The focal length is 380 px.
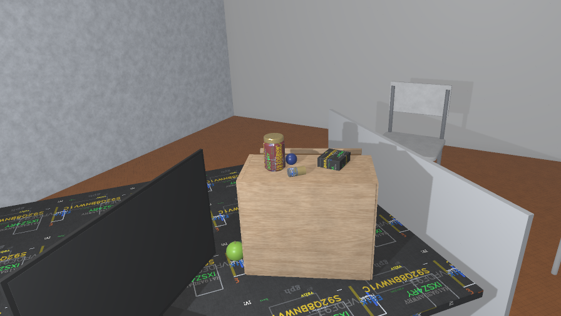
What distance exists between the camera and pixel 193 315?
105.0 cm

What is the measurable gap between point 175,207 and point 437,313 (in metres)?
1.133

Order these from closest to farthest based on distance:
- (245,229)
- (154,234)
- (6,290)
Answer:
(6,290) < (154,234) < (245,229)

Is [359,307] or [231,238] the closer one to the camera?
[359,307]

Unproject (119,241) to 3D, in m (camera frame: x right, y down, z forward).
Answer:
(-0.336, 0.174, 0.795)

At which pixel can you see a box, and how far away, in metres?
(334, 159), 1.128 metres

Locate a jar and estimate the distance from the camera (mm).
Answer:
[274, 152], 1107 mm

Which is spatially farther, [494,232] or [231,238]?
[231,238]

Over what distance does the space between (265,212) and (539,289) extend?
5.661ft

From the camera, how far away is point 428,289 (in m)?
1.120

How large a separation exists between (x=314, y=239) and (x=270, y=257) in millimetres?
155

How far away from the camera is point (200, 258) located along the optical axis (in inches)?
43.44

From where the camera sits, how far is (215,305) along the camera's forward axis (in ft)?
3.591

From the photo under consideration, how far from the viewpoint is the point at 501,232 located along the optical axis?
1138mm

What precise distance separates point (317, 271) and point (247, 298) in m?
0.225

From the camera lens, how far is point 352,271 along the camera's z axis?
1160 millimetres

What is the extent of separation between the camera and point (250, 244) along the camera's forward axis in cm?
116.4

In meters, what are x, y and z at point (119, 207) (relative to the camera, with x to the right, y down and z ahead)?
(-0.332, 0.101, 0.785)

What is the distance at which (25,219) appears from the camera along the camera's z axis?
62.36 inches

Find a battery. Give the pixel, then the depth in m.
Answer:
[296,171], 1.088 m
